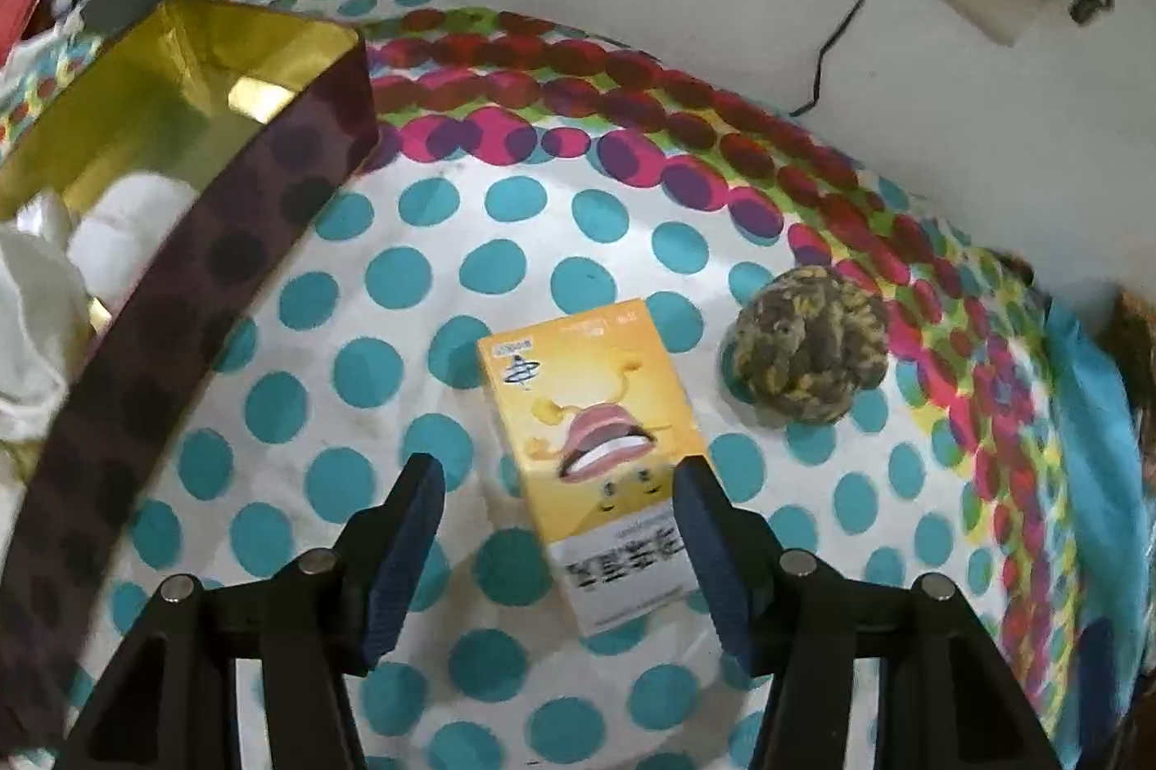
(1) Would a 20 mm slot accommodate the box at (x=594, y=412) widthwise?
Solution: No
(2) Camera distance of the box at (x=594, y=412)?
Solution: 124 mm
